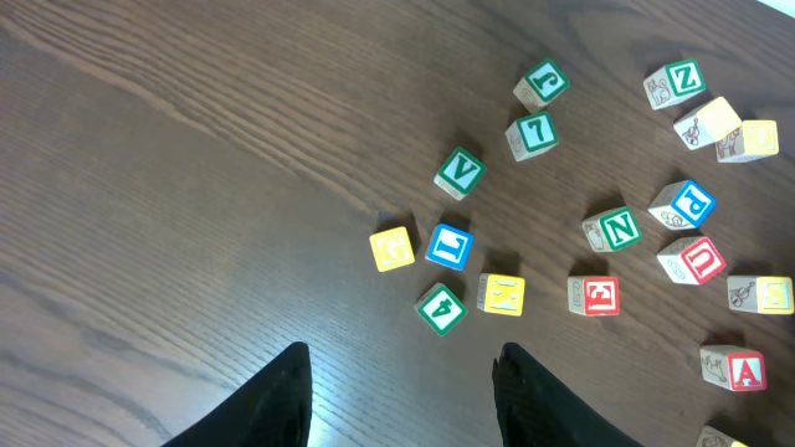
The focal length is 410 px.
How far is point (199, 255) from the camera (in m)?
0.346
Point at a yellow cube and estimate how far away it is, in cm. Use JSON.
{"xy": [390, 242], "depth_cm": 32.2}
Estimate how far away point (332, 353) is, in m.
0.342
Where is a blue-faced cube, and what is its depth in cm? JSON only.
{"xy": [451, 241], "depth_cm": 32.3}
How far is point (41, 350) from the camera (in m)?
0.335
